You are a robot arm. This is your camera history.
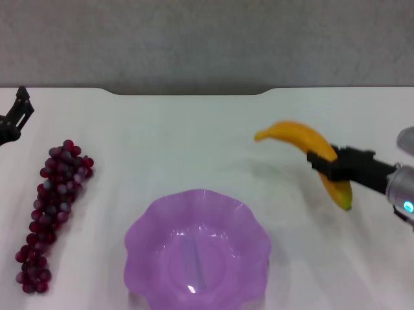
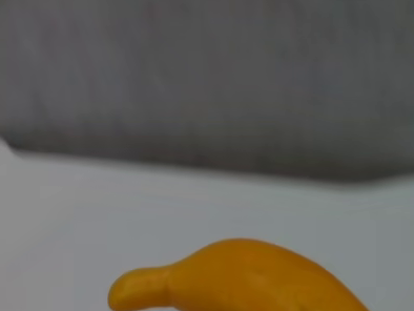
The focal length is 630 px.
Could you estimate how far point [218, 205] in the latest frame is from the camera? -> 47.4 centimeters
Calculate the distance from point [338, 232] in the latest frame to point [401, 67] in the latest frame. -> 12.1 centimeters
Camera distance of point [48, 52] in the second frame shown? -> 55.7 centimeters
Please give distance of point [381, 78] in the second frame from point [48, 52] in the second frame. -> 28.6 centimeters
